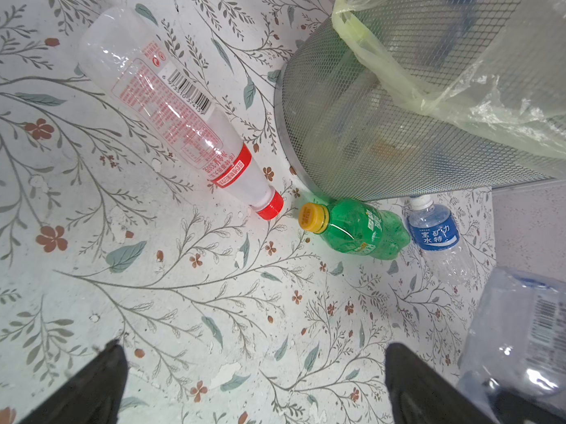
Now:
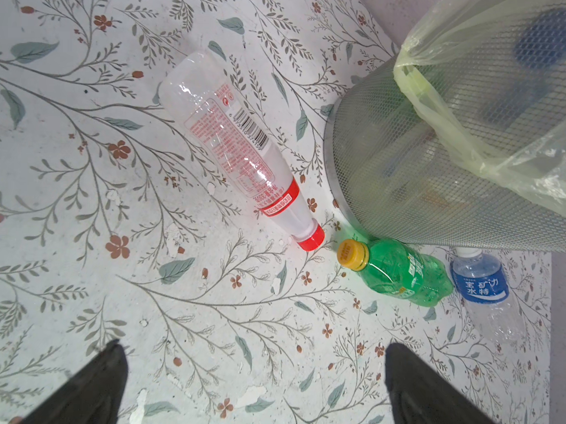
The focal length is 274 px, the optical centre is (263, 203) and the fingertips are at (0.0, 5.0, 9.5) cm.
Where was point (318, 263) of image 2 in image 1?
[280, 231]
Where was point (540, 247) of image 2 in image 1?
[481, 181]
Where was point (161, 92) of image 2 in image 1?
[79, 57]
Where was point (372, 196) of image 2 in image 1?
[326, 156]
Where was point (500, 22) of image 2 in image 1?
out of view
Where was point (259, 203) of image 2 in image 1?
[210, 174]
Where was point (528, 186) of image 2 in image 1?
[465, 116]
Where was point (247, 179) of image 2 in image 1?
[192, 147]
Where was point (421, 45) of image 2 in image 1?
out of view
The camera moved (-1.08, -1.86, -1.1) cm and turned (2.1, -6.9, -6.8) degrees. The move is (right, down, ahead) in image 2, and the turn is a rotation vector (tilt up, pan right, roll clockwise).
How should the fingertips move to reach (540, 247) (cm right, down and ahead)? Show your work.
Match in image 1: (481, 181)
Lens distortion: small, but non-square pixels can throw off triangulation
Estimated depth ~ 21.0 cm
Right of the camera ~ 21.3 cm
Down from the camera ~ 3.2 cm
From the fingertips = (right, down, depth) - fingertips = (21.3, 3.2, 21.0) - (0.0, 5.0, 9.5) = (21.3, -1.8, 11.5) cm
Is that point where the fingertips would close? no
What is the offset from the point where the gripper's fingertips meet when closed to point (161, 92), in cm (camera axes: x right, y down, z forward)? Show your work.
Match in image 1: (79, 57)
Lens distortion: small
Corrected for the turn = (79, 57) rotated by (-2.1, 6.9, 6.8) degrees = (142, 61)
Parallax in y = 61 - 92 = -31 px
Pixels from centre = 61 - 203 = -142 px
Depth = (focal length * move down - pixels from centre * move ahead) / parallax = (274 * (-1.86) - (-142) * (-1.1)) / (-31) = (-509.64 - 156.2) / (-31) = -665.84 / (-31) = 21.5 cm
Right of the camera ~ -8.0 cm
Down from the camera ~ -8.1 cm
From the fingertips = (right, down, depth) - fingertips = (-8.0, -8.1, 21.5) - (0.0, 5.0, 9.5) = (-8.0, -13.1, 12.0) cm
Is that point where the fingertips would close? no
